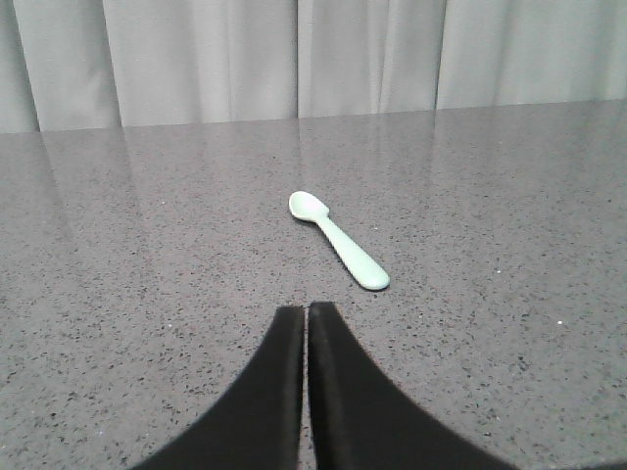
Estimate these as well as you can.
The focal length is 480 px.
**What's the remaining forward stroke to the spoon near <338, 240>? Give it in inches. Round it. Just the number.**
9

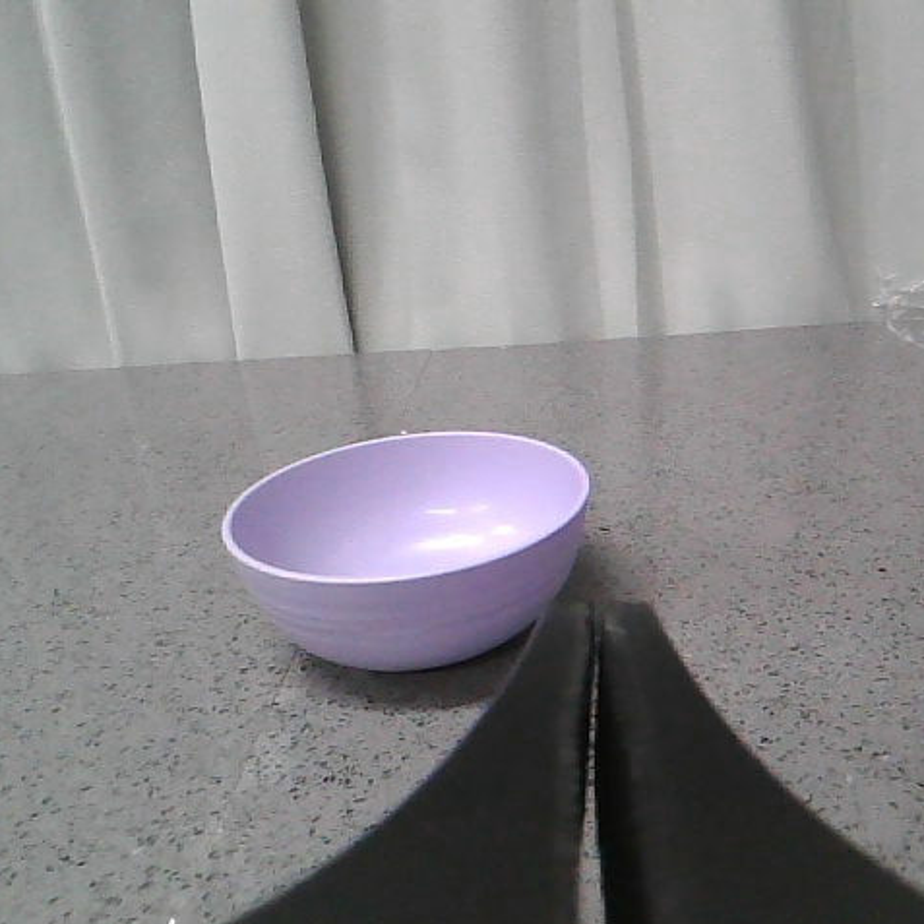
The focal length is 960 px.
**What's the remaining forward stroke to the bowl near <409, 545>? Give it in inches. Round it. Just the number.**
10

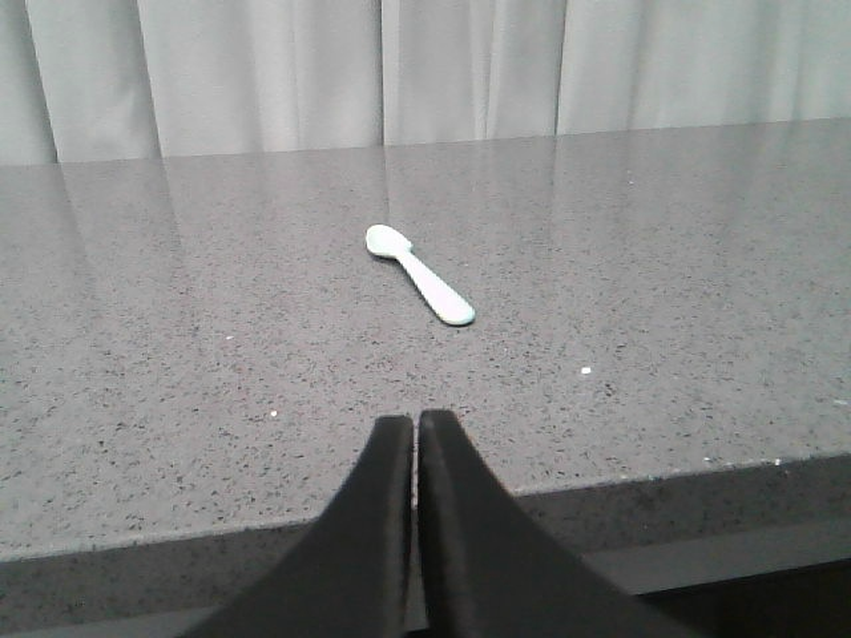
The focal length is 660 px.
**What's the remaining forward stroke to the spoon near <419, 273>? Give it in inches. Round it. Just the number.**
12

